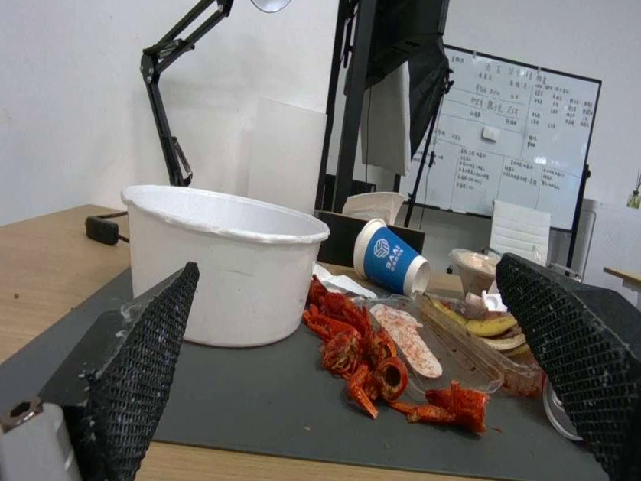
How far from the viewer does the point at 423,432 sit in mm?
285

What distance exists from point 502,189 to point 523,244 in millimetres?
340

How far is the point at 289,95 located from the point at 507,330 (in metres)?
0.53

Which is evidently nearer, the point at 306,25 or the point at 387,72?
the point at 306,25

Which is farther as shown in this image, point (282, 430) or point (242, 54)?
point (242, 54)

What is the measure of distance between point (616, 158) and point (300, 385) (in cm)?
338.9

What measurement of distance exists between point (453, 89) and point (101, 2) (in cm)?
233.9

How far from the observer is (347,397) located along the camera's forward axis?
309mm

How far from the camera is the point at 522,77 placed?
2596 mm

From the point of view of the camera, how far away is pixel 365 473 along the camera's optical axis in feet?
0.78

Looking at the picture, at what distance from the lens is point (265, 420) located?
10.33 inches

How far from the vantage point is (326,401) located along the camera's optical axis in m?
0.30

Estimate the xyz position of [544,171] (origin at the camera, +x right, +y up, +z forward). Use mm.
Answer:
(1630, 376, 2699)

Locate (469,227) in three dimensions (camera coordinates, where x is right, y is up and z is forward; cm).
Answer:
(119.3, 7.7, 298.3)

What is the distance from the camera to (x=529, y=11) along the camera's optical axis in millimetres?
2615

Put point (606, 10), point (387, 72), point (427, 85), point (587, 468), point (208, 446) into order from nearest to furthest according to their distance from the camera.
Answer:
point (208, 446) < point (587, 468) < point (387, 72) < point (427, 85) < point (606, 10)

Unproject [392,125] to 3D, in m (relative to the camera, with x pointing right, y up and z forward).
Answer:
(0.281, 0.341, 1.465)

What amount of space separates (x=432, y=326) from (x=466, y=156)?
8.022 ft

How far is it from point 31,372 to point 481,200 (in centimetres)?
284.5

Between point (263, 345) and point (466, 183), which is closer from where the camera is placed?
point (263, 345)

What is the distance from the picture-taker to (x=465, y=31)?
2.60m

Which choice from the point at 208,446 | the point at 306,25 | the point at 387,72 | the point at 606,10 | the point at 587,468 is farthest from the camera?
the point at 606,10

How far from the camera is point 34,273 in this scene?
403 mm
